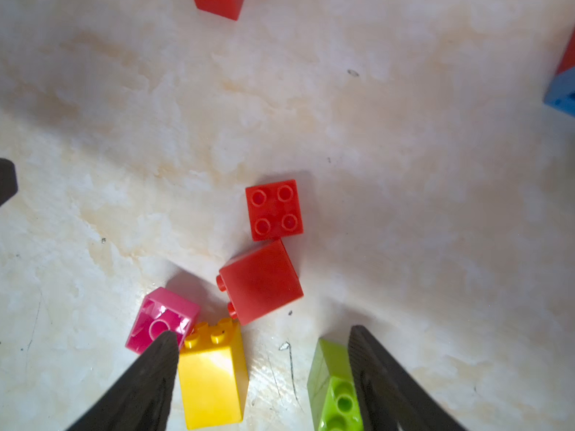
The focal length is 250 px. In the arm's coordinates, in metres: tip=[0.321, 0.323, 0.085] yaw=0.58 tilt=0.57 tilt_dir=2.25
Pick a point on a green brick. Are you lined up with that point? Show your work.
Green brick: at (331, 387)
Going straight down, the gripper lands at: (269, 309)
Error right in the image ≈ 0.032 m
Error up in the image ≈ -0.034 m
Image right, in the arm's axes = (cos(yaw), sin(yaw)) = (cos(0.58), sin(0.58)) = (0.836, 0.548)
Image up, in the arm's axes = (-sin(yaw), cos(yaw)) = (-0.548, 0.836)
Move = error right * image right + error up * image up = 0.032 * (0.836, 0.548) + (-0.034) * (-0.548, 0.836) = (0.045, -0.011) m
Goal = tip + move = (0.321, 0.323) + (0.045, -0.011) = (0.366, 0.312) m
Length of the move = sqrt(0.045^2 + (-0.011)^2) = 0.046 m
Lined up (within 0.02 m)? 0.046 >= 0.02, so no
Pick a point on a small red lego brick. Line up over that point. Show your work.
Small red lego brick: at (273, 200)
Going straight down, the gripper lands at: (269, 309)
Error right in the image ≈ 0.002 m
Error up in the image ≈ 0.057 m
Image right, in the arm's axes = (cos(yaw), sin(yaw)) = (cos(0.58), sin(0.58)) = (0.836, 0.548)
Image up, in the arm's axes = (-sin(yaw), cos(yaw)) = (-0.548, 0.836)
Move = error right * image right + error up * image up = 0.002 * (0.836, 0.548) + 0.057 * (-0.548, 0.836) = (-0.030, 0.049) m
Goal = tip + move = (0.321, 0.323) + (-0.030, 0.049) = (0.291, 0.372) m
Length of the move = sqrt((-0.030)^2 + 0.049^2) = 0.057 m
Already lined up (within 0.02 m)? 0.057 >= 0.02, so no
